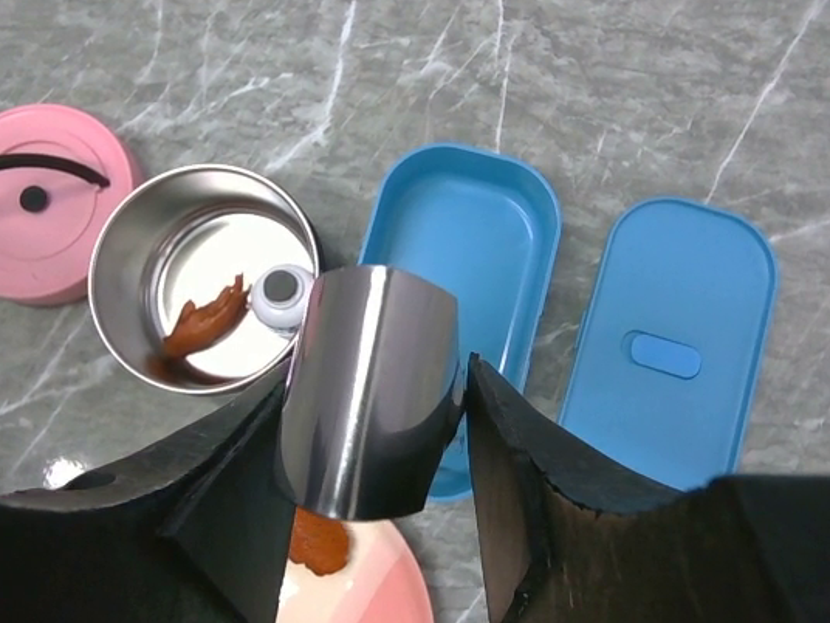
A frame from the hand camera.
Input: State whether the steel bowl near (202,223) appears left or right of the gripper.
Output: Left, as far as I can tell.
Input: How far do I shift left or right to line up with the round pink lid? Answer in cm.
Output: 22.3 cm left, more or less.
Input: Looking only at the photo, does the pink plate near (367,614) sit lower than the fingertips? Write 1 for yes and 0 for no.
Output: 1.
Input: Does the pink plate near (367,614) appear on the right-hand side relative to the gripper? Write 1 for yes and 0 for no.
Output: 0
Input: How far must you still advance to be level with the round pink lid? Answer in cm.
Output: That'd be 19.8 cm.
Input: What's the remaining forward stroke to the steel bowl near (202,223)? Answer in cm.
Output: Something like 18.3 cm.
